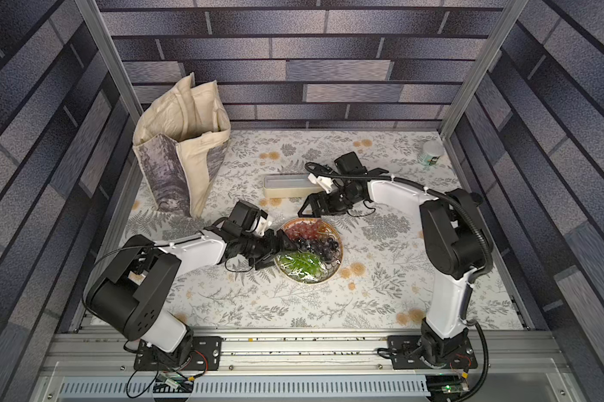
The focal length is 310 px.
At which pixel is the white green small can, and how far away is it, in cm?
(432, 150), 108.5 cm
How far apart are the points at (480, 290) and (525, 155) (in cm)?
38.8
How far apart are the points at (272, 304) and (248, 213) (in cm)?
27.5
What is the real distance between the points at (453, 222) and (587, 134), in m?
0.44
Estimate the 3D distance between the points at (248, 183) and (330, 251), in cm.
36.6
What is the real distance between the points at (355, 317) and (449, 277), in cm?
36.2
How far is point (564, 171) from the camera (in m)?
0.74
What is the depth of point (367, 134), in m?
1.23
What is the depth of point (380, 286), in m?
0.86
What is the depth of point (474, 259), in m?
0.53
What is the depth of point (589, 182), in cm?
68.2
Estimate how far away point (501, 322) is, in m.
0.81
